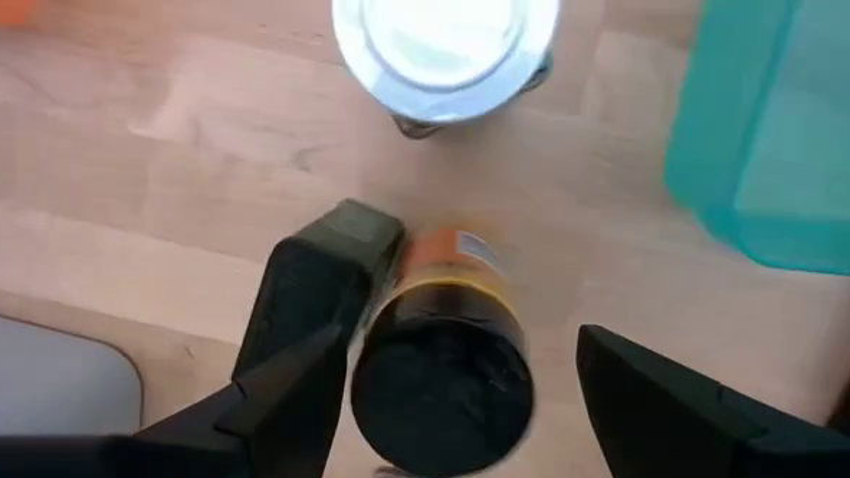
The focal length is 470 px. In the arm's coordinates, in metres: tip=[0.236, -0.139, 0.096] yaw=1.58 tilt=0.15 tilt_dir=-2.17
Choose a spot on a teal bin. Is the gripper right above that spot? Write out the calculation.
Teal bin: pixel (771, 149)
Where the gripper would land: (462, 340)
Offset right in the picture ≈ 0.121 m
Offset up in the picture ≈ 0.040 m
Picture right, in the arm's axes = (cos(yaw), sin(yaw)) = (cos(1.58), sin(1.58)) = (-0.009, 1.000)
Picture up, in the arm's axes = (-sin(yaw), cos(yaw)) = (-1.000, -0.009)
Move = offset right · picture right + offset up · picture up = 0.121 · (-0.009, 1.000) + 0.040 · (-1.000, -0.009) = (-0.041, 0.121) m
Target = tip + move = (0.236, -0.139) + (-0.041, 0.121) = (0.195, -0.018) m
Length of the move = √((-0.041)² + 0.121²) = 0.128 m
Lined up (within 0.02 m)? 0.128 ≥ 0.02, so no
